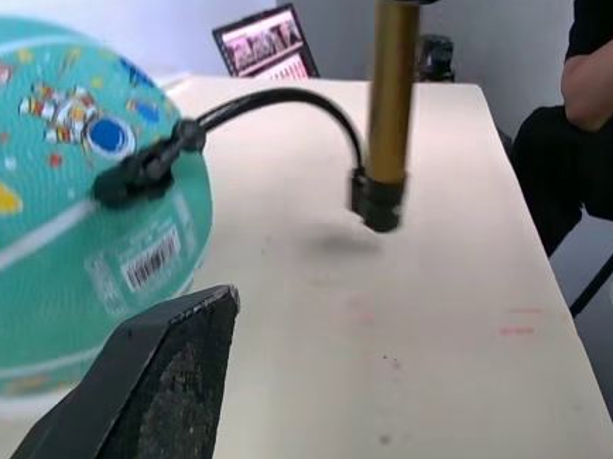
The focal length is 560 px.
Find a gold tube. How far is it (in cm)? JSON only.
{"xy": [397, 19], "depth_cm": 26.6}
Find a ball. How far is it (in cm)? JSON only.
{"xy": [33, 270], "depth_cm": 19.8}
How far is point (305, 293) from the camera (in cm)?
34.5
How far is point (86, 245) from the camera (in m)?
0.207
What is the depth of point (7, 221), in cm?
19.3
